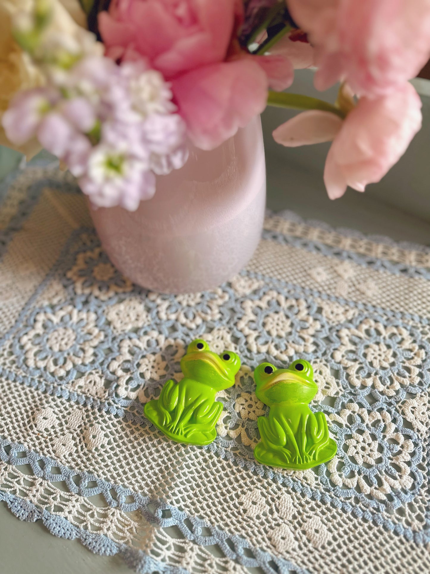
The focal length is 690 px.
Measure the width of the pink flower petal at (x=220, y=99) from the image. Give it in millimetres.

In reality, the pink flower petal at (x=220, y=99) is 51 mm wide.

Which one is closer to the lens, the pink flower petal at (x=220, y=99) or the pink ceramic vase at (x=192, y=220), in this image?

Out of the pink flower petal at (x=220, y=99) and the pink ceramic vase at (x=192, y=220), closest to the camera is the pink flower petal.

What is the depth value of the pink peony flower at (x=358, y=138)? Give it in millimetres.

Along the camera's viewing axis, the pink peony flower at (x=358, y=138) is 387 mm out.

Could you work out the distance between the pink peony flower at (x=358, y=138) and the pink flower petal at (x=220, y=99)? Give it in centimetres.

From the pink peony flower at (x=358, y=138) to the pink flower petal at (x=220, y=99) it is 8.1 cm.

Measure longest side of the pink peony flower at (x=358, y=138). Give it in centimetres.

Tip to tip, the pink peony flower at (x=358, y=138) measures about 8.2 cm.

